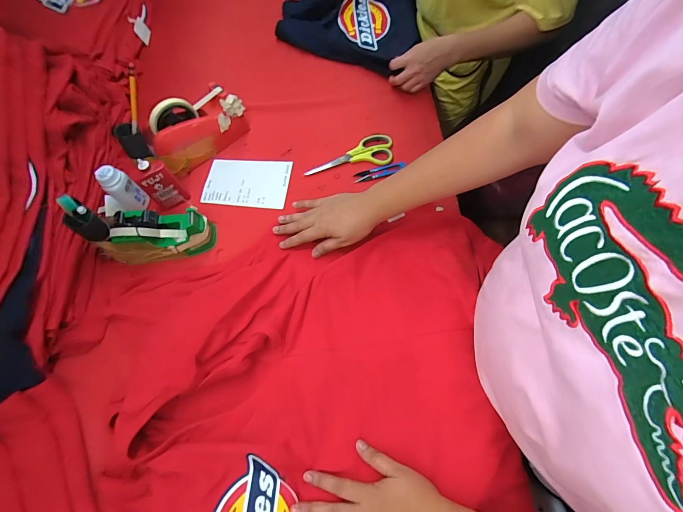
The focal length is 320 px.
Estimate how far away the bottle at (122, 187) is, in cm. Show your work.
Endpoints: (99, 167), (144, 209)
Physical span ≈ 11.1 cm
Apparent span = sqrt((144 - 99)^2 + (209 - 167)^2) = 62 px
Distance from the camera = focal length * physical span / apparent span = 320 * 11.1 / 62 = 57.3 cm
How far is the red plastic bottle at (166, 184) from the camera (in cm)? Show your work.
Endpoints: (148, 161), (183, 203)
Physical span ≈ 10.0 cm
Apparent span = sqrt((183 - 148)^2 + (203 - 161)^2) = 55 px
Distance from the camera = focal length * physical span / apparent span = 320 * 10.0 / 55 = 58.2 cm
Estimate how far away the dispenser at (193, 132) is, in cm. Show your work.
Endpoints: (154, 153), (241, 99)
Physical span ≈ 20.1 cm
Apparent span = sqrt((241 - 154)^2 + (153 - 99)^2) = 102 px
Distance from the camera = focal length * physical span / apparent span = 320 * 20.1 / 102 = 63.1 cm
